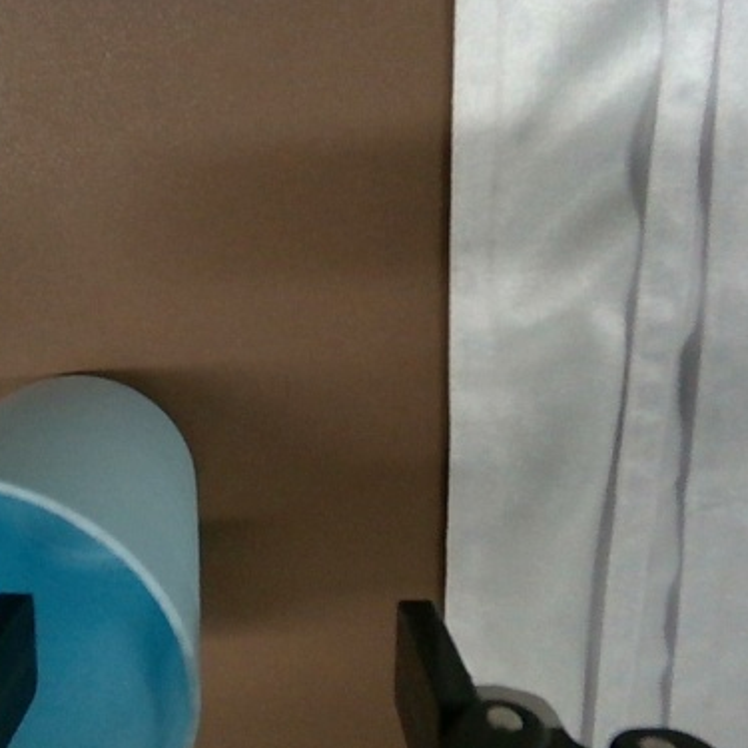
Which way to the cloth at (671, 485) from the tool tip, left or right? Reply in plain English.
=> Aligning the TCP with the cloth at (671, 485) requires a shift to the right.
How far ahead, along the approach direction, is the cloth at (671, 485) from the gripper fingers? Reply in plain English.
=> Ignoring sideways offset, the cloth at (671, 485) is ahead of the fingertips along the tool axis by 3.4 centimetres.
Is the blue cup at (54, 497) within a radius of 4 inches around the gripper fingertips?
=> yes
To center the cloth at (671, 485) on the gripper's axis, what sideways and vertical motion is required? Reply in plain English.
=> To center the cloth at (671, 485) on the tool axis, the gripper moves 11.4 centimetres right and 2.6 centimetres up.
